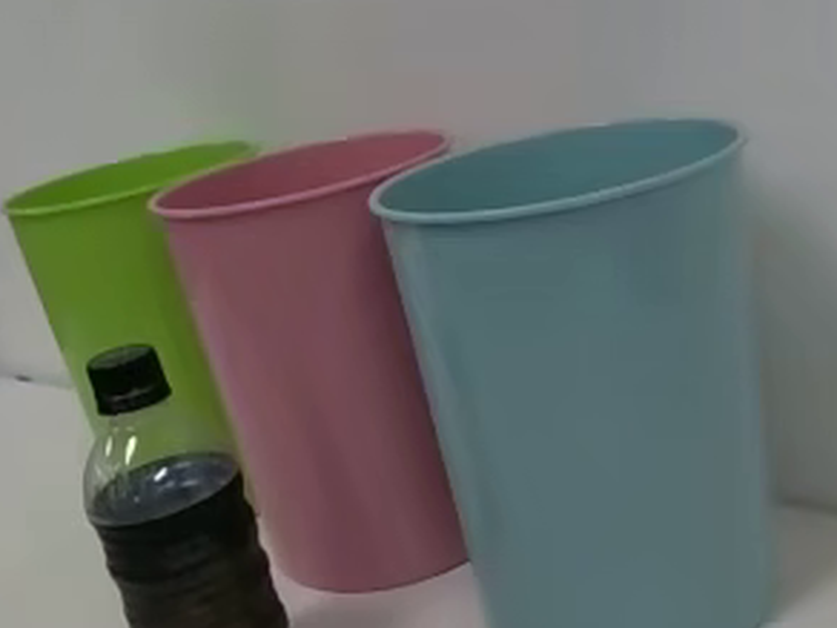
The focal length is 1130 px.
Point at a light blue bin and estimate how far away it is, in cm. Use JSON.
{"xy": [594, 388], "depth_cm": 45.1}
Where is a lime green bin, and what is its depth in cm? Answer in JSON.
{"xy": [104, 288], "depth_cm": 65.6}
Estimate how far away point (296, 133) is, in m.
0.729
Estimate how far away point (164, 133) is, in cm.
80.7
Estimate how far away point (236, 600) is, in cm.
50.7
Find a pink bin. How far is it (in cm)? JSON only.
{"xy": [328, 351], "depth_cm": 56.7}
